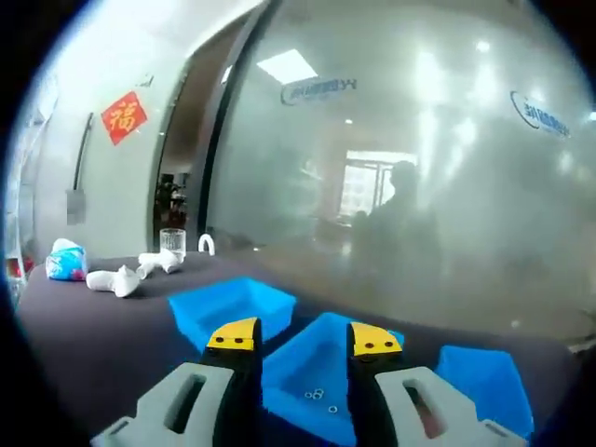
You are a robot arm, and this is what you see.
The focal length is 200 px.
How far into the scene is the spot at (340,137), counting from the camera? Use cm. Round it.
43
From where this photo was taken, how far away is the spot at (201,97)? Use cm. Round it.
90
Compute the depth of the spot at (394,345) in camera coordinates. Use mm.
72
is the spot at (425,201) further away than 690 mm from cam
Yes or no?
No.
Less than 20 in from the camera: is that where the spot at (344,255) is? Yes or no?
Yes.
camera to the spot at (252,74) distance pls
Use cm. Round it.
58
